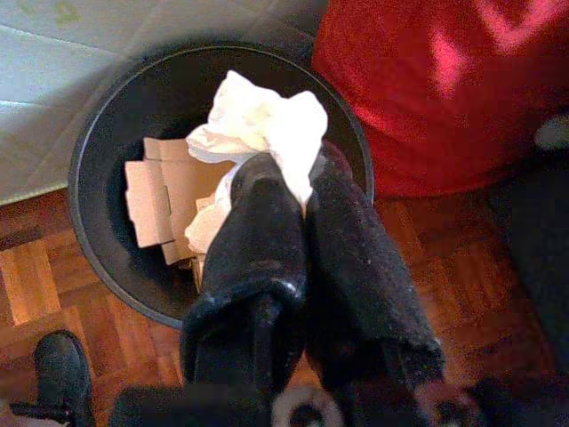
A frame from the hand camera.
### Point to the black bin, then give the depth in centimeters.
(x=98, y=147), 36.3 cm

### Tell me the distance from the viewpoint to the spot at (x=439, y=268).
63.1 cm

